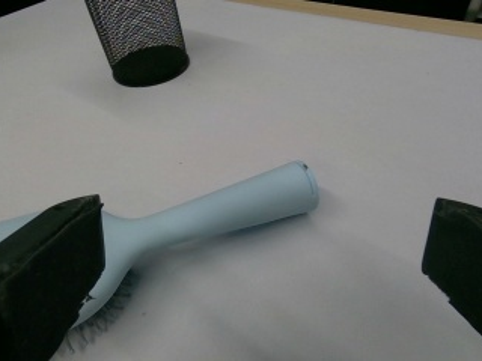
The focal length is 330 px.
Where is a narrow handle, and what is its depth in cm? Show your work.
Position in the image: (276, 196)
Edges: (145, 244), (315, 181)
Size in the image = sqrt((315 - 145)^2 + (244 - 181)^2) = 181 px
Actual size: about 9.9 cm
Distance = focal length * actual size / size in the image = 330 * 9.9 / 181 = 18.0 cm
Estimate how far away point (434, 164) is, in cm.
20.3
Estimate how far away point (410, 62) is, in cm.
28.9
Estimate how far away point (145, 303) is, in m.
0.168
